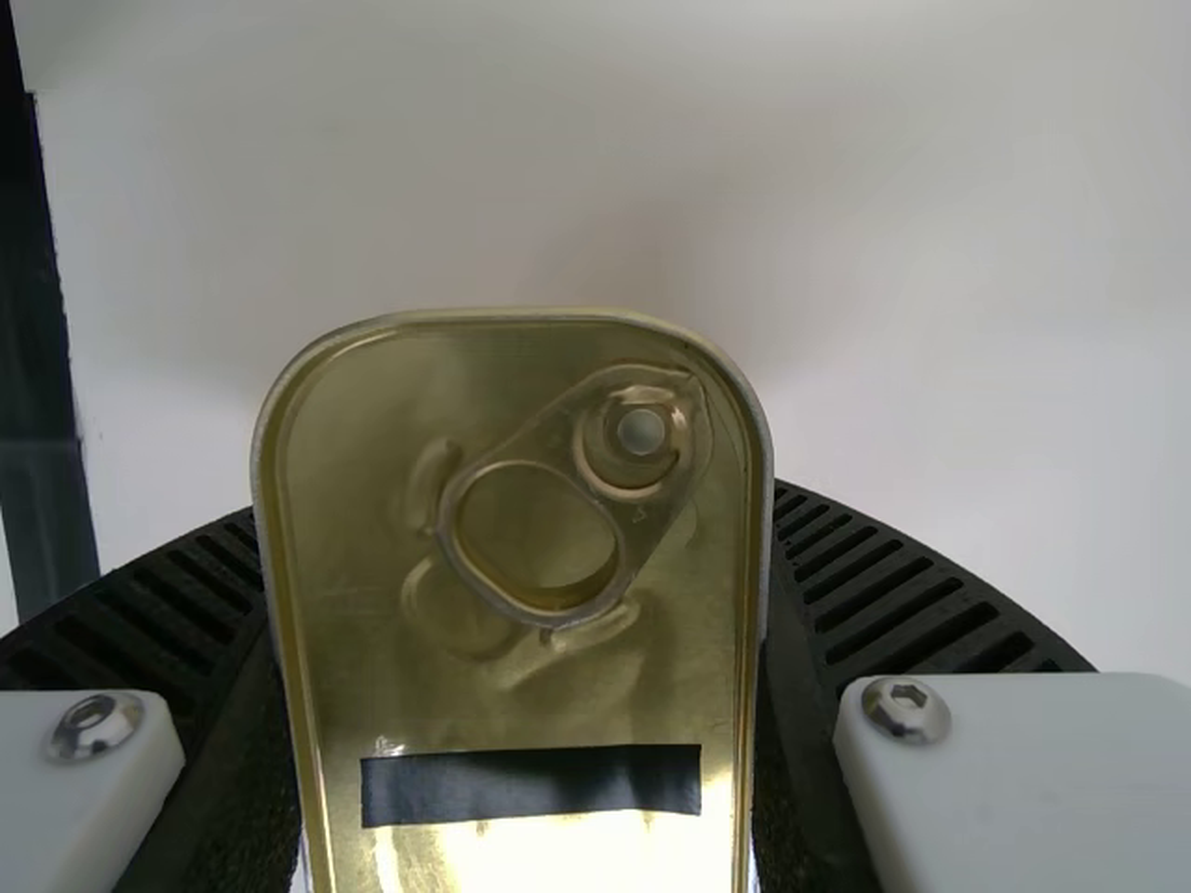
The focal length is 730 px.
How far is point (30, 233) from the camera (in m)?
0.149
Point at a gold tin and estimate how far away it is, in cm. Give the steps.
Pixel: (514, 501)
Edges: (270, 601), (762, 601)
Size in pixels = 762 - 270 = 492 px
Physical size: about 5.3 cm
Distance = focal length * physical size / size in pixels = 730 * 5.3 / 492 = 7.9 cm
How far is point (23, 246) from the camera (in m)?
0.149
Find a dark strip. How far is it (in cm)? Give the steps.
Pixel: (419, 789)
Edges: (361, 791), (699, 778)
Size in pixels = sqrt((699 - 361)^2 + (791 - 778)^2) = 338 px
Physical size: about 3.8 cm
Distance = focal length * physical size / size in pixels = 730 * 3.8 / 338 = 8.2 cm
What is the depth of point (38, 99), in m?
0.146
